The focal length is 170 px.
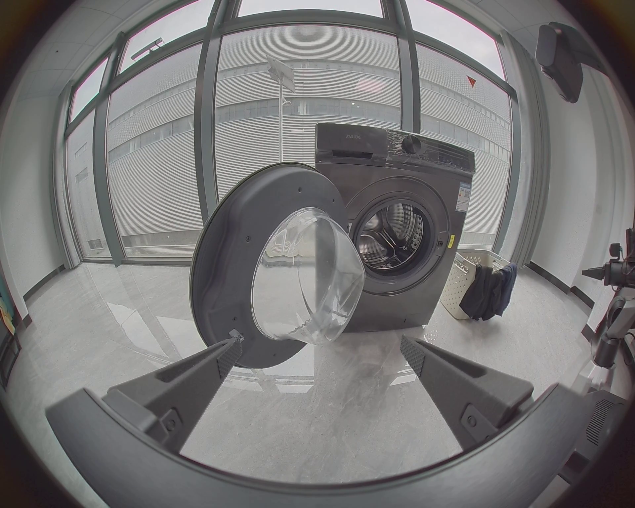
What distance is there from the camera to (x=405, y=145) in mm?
430

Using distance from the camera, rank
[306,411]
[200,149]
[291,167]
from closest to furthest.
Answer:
[291,167] < [306,411] < [200,149]

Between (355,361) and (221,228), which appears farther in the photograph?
(355,361)

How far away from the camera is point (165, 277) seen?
1138mm

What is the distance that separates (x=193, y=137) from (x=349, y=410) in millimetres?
1794

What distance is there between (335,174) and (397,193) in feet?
0.683

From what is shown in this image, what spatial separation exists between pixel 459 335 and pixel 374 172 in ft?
2.963

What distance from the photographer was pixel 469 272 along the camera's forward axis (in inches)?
26.89

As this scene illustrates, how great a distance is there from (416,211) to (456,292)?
607mm

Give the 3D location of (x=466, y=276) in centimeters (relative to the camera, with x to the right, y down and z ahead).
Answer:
(77.2, 11.5, 70.6)

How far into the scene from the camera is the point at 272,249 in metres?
0.264

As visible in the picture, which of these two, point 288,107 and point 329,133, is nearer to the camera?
point 329,133

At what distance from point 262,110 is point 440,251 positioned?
4.480 ft

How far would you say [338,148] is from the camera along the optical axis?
17.32 inches

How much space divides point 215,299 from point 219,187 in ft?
4.190

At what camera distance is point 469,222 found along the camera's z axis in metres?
1.362

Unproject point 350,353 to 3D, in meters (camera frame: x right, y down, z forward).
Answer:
(0.143, 0.424, 0.664)

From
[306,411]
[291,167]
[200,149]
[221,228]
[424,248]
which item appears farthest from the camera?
[200,149]

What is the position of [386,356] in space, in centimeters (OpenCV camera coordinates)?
(29.6, 44.0, 63.8)

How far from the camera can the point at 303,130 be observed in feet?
3.356

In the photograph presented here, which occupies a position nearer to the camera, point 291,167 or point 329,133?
point 291,167

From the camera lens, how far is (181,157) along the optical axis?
1.010 meters

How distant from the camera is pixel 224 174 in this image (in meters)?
1.128
